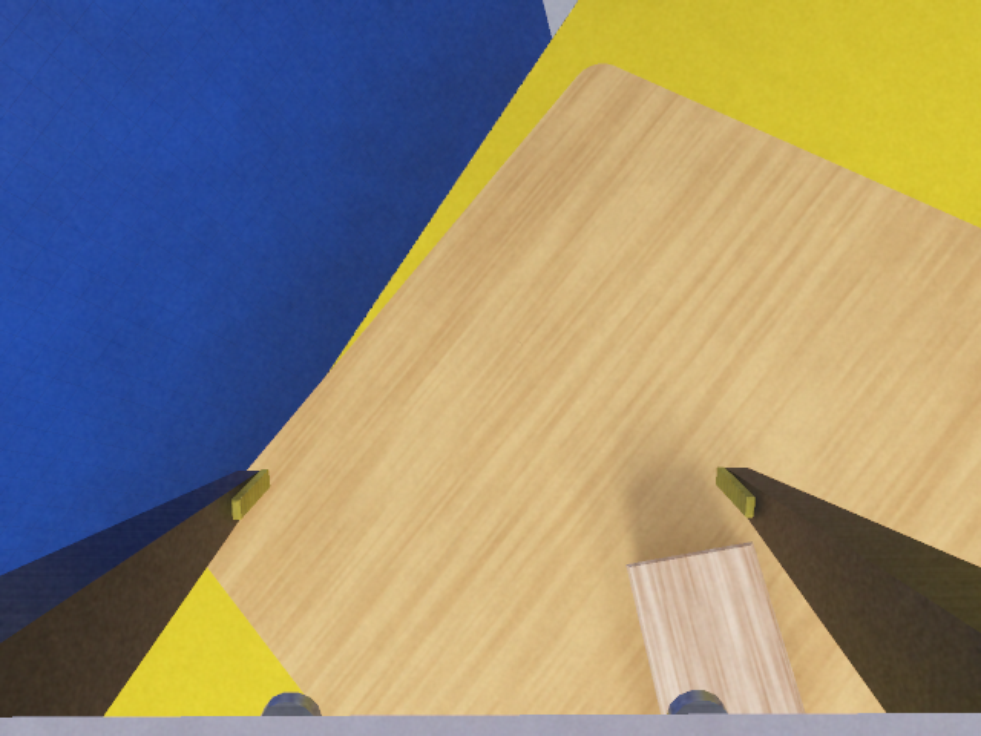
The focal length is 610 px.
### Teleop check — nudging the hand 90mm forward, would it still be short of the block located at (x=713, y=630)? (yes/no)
no

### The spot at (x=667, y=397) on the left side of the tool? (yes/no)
no

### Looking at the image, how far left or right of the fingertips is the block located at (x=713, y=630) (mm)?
right 80mm

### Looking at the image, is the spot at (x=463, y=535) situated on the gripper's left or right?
left

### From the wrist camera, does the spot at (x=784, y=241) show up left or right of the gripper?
right

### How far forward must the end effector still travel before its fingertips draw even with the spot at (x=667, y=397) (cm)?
approximately 15.5cm

